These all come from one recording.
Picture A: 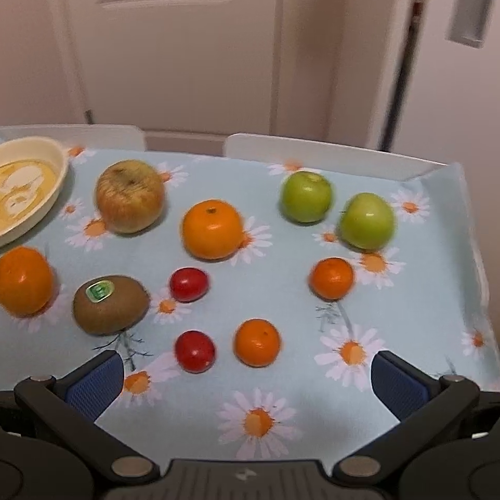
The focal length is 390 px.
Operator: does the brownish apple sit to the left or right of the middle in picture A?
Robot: left
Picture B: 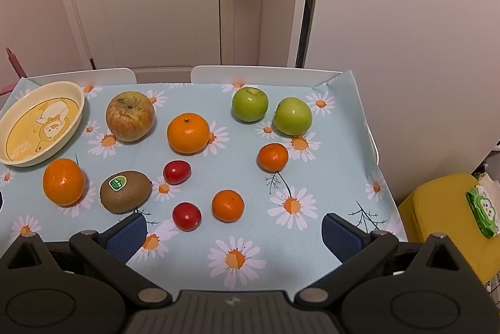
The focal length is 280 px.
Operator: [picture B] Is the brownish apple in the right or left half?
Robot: left
